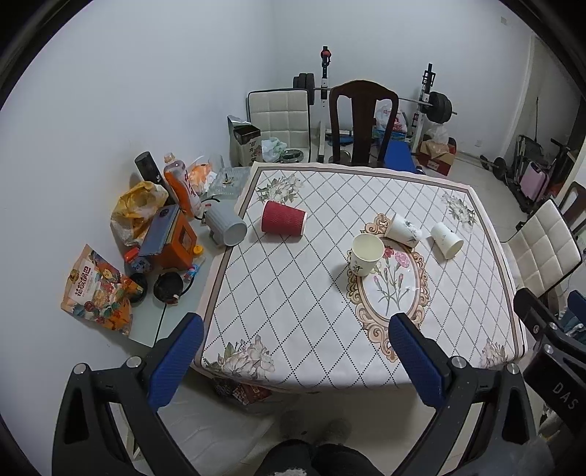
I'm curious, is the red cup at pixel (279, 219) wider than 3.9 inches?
no
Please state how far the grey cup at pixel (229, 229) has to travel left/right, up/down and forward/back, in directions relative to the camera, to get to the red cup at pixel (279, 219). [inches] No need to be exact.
right 5 inches, then up 1 inch, then forward 1 inch
